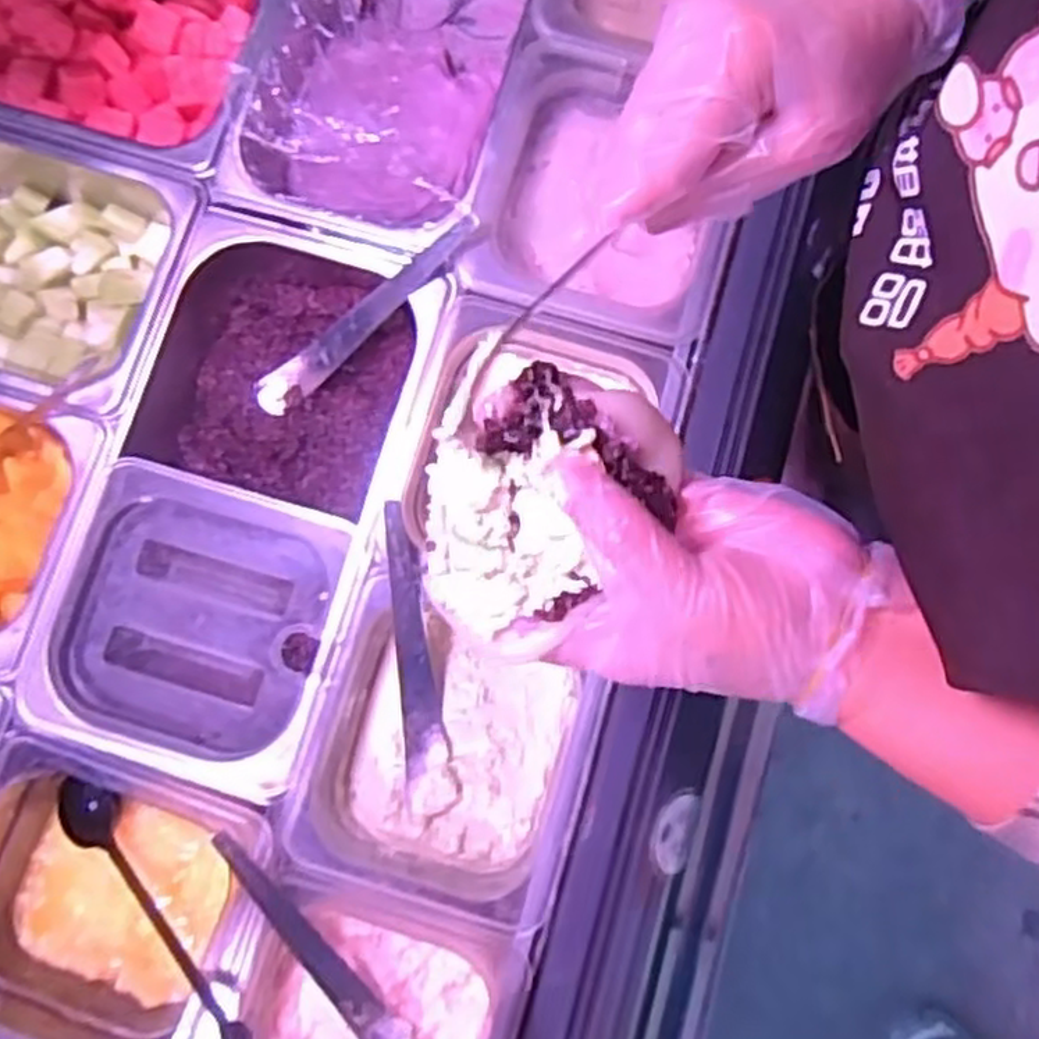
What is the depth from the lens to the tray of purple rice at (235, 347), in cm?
62.3
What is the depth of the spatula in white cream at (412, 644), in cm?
55.6
